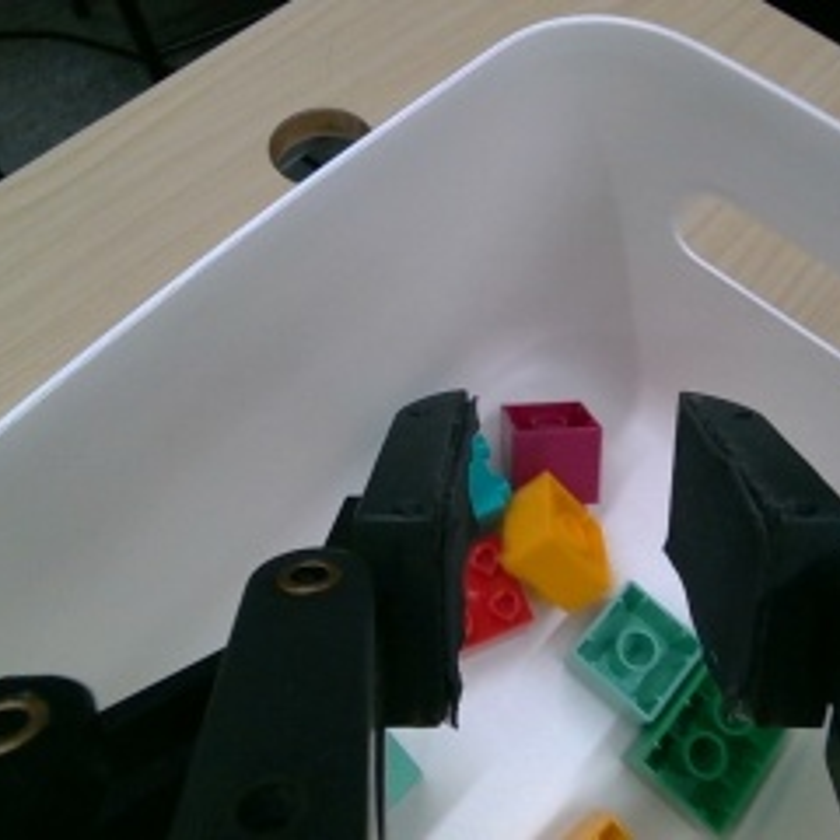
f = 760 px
Side to side, the width of the small teal four-stud plastic brick at <638, 656> is about 3.2 centimeters.
Along the camera's viewing axis, the small teal four-stud plastic brick at <638, 656> is 24.1 centimeters out.
The estimated depth of the teal block at <404, 775> from the camera is 20.8 centimeters.
The vector from the teal block at <404, 775> to the small teal four-stud plastic brick at <638, 656> has a length of 8.1 centimeters.
